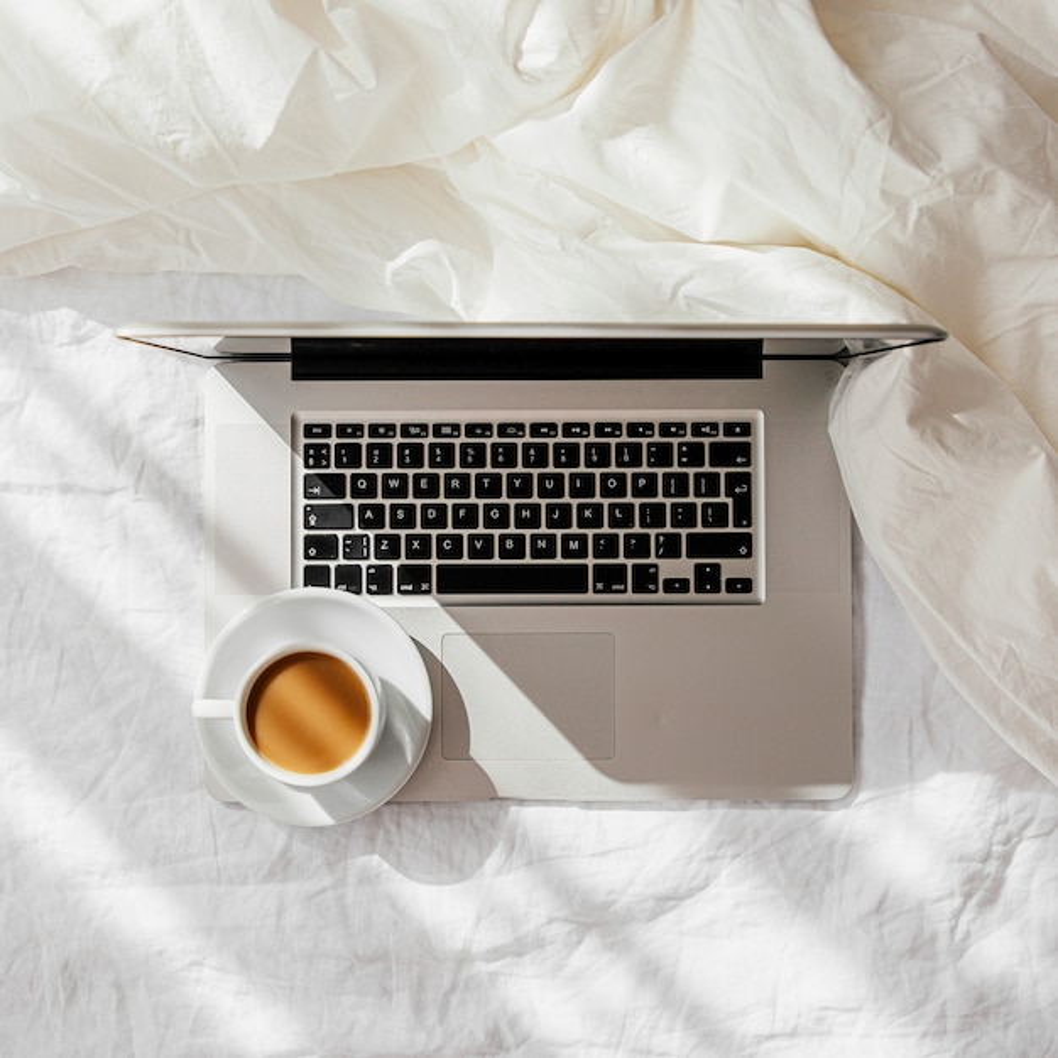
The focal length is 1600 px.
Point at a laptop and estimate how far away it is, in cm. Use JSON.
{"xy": [561, 539], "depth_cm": 94.1}
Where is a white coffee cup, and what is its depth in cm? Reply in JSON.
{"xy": [305, 714], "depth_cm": 91.0}
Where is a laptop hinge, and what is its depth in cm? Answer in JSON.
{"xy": [521, 359], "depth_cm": 94.6}
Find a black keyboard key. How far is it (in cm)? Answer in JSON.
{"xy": [512, 578], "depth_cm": 94.1}
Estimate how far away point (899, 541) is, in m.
0.913
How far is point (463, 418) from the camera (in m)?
0.943
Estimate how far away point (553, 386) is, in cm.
94.7
